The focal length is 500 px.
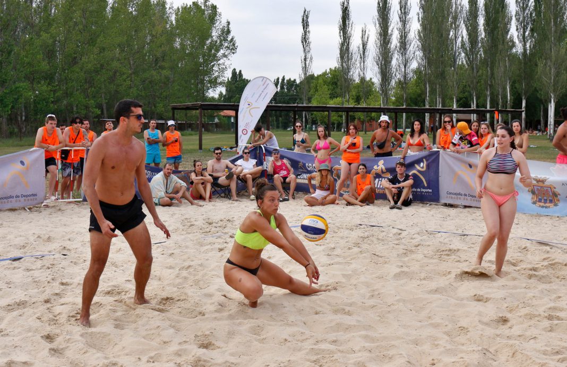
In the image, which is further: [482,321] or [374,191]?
[374,191]

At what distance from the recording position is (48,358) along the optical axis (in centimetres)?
317

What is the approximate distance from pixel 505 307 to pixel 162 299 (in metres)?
2.97

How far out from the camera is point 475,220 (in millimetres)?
8180

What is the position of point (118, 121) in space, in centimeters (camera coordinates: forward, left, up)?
(392, 130, 49)

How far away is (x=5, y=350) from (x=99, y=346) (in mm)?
577

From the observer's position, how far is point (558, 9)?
33531mm

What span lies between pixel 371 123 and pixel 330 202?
62289 millimetres

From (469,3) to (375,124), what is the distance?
2520 centimetres

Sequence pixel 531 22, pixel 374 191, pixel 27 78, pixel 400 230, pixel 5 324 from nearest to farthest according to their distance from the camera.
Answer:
1. pixel 5 324
2. pixel 400 230
3. pixel 374 191
4. pixel 27 78
5. pixel 531 22

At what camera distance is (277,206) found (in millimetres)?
4160

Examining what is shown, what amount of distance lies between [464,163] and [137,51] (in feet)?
129

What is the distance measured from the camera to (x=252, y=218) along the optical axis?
13.6 ft

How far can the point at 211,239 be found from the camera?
22.1 feet

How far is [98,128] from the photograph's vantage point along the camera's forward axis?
138ft

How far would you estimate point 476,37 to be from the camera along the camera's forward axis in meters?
40.5

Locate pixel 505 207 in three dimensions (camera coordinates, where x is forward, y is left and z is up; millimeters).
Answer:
(5094, -2270, -247)

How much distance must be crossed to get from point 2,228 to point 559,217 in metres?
8.80

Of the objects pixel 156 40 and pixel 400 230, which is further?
pixel 156 40

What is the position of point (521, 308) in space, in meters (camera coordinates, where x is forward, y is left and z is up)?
(4.16, -1.99, -1.05)

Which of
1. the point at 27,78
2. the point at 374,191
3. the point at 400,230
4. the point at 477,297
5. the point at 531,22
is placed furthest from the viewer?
the point at 531,22

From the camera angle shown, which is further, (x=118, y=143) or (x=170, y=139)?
(x=170, y=139)

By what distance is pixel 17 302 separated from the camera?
4234 mm
